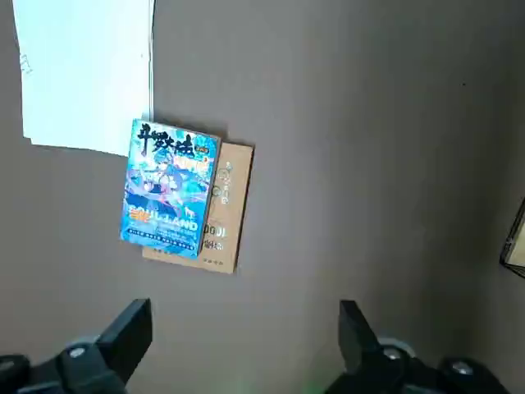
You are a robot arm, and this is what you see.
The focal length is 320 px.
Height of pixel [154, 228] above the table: 1.3 in.
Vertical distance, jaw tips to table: 15.9 in.
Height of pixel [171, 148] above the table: 1.4 in.
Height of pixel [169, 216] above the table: 1.3 in.
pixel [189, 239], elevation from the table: 1.4 in.
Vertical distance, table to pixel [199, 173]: 1.5 in.
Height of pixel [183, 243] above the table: 1.4 in.
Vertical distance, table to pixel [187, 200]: 1.4 in.
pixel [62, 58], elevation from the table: 0.0 in.
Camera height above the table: 21.3 in.
